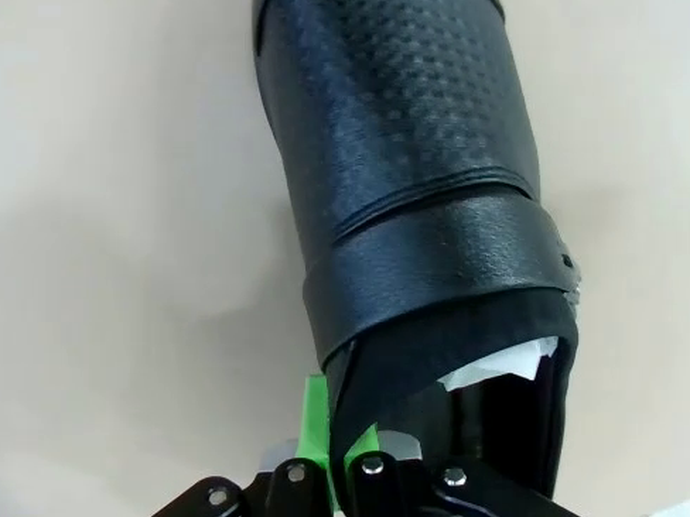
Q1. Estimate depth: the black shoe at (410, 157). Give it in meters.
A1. 0.114 meters

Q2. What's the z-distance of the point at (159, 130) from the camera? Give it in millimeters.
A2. 180 millimeters

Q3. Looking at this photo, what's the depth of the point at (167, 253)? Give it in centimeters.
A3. 19.5 centimeters

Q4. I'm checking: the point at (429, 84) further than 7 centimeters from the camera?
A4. Yes

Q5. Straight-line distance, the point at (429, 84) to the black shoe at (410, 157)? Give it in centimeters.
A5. 2.0 centimeters

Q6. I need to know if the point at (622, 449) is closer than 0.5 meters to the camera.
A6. Yes

